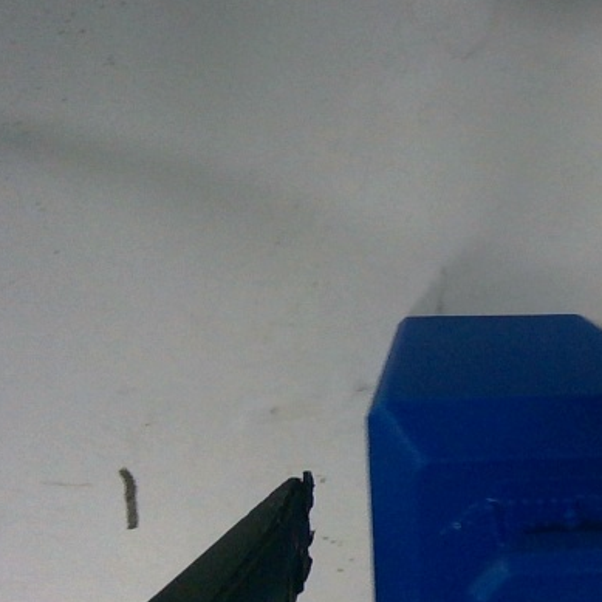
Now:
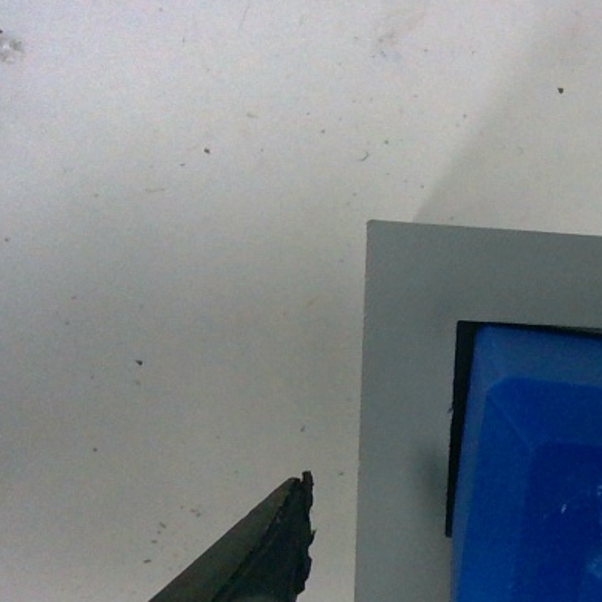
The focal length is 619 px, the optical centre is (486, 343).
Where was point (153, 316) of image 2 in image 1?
out of view
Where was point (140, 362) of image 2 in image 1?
out of view
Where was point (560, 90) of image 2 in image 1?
out of view
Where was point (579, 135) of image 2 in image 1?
out of view
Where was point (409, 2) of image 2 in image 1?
out of view
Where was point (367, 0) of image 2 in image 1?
out of view
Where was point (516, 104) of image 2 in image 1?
out of view
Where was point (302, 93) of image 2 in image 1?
out of view
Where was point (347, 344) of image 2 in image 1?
out of view
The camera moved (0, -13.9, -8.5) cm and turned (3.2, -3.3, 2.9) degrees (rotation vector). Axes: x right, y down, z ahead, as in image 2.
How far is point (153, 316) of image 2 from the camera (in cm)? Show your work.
Match in image 1: out of view, so can't triangulate
Depth by eye ≈ 19.8 cm
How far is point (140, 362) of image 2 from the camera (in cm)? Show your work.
Match in image 1: out of view, so can't triangulate
Depth by eye ≈ 20.0 cm
